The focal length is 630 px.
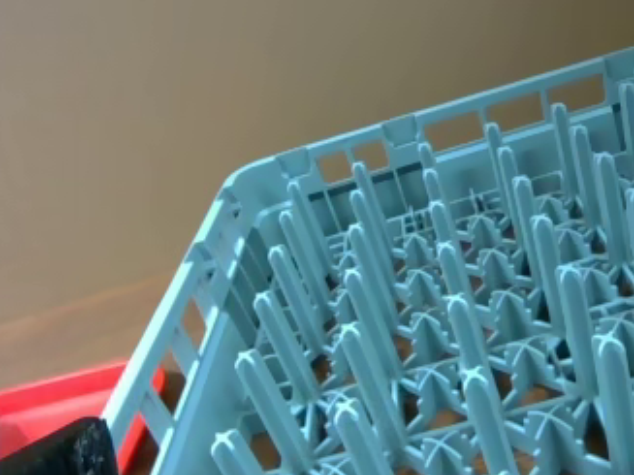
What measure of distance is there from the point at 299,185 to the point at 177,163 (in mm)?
148

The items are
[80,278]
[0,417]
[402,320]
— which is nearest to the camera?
[402,320]

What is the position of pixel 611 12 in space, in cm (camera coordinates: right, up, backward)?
(27.7, 21.2, -55.1)

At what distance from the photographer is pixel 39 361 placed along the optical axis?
1.980 feet

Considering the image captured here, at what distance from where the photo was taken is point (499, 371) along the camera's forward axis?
35.7 centimetres

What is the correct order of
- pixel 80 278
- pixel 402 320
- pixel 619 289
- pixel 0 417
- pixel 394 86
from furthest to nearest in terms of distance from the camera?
pixel 80 278, pixel 394 86, pixel 0 417, pixel 402 320, pixel 619 289

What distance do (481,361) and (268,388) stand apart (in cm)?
12.2

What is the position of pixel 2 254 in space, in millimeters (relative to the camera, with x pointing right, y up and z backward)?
(-307, -17, -679)

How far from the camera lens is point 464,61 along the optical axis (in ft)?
1.892

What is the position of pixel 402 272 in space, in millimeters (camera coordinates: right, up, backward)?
(66, -26, -475)

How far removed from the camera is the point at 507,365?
347 millimetres

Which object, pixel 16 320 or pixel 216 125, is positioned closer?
pixel 216 125

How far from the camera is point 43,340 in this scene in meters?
0.639

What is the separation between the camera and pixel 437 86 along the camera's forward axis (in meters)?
0.588

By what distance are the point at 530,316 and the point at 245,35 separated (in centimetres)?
36.4

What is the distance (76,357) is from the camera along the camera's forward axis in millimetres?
585

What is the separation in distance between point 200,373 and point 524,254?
0.233 meters

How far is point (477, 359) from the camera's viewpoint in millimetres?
353

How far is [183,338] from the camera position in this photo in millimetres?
372

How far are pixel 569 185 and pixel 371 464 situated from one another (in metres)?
0.308

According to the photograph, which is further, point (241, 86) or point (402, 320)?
point (241, 86)

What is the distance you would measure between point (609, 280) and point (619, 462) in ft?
0.431

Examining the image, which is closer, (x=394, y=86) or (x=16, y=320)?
(x=394, y=86)
